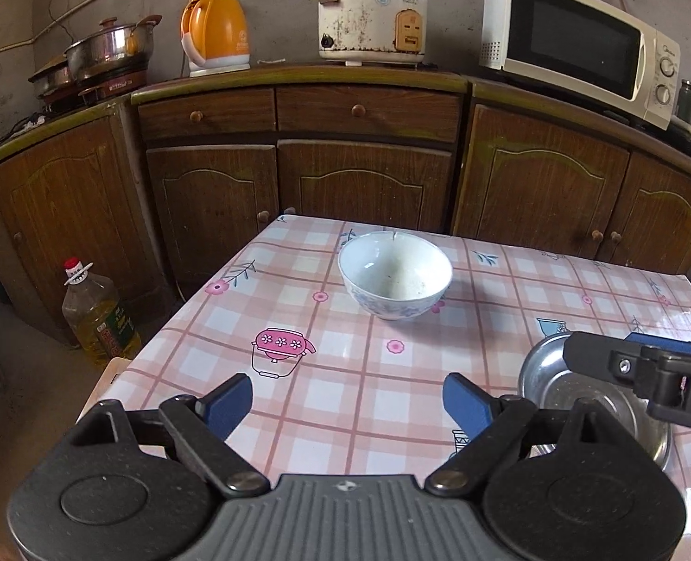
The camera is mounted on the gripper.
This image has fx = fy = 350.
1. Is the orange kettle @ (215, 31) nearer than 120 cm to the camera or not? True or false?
true
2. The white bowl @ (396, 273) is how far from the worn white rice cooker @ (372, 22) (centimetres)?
57.6 cm
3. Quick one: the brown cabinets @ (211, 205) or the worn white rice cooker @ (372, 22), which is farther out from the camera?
the brown cabinets
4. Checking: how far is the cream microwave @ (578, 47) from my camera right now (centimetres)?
46.8 cm
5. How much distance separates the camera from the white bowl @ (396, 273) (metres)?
0.430 m
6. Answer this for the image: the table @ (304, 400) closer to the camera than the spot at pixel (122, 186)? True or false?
true
